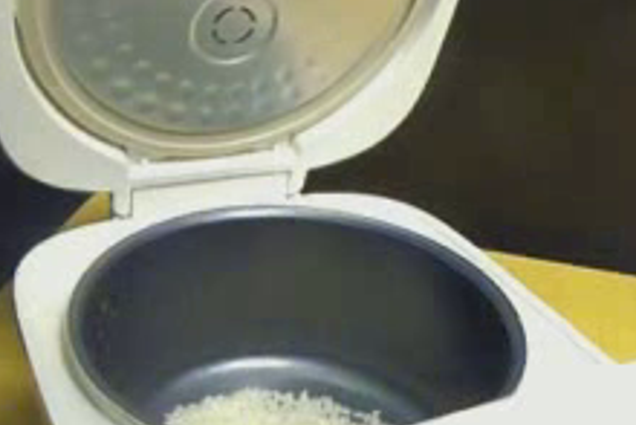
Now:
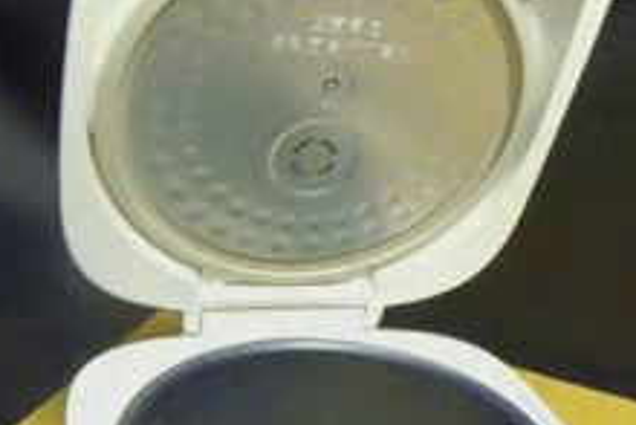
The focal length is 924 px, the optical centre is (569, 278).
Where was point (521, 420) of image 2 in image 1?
[457, 262]
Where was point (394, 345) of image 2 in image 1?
[323, 206]
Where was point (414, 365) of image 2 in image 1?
[346, 222]
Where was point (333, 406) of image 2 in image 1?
[274, 271]
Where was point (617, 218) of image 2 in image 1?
[515, 80]
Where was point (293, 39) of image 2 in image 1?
out of view
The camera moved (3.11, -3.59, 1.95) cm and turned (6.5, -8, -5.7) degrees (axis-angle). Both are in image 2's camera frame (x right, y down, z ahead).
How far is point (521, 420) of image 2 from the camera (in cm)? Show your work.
Match in image 1: (457, 262)
Lens distortion: too large to triangulate
Depth by eye: about 44.4 cm
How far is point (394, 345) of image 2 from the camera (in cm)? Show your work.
Match in image 1: (323, 206)
Lens distortion: too large to triangulate
Depth by eye: about 48.1 cm
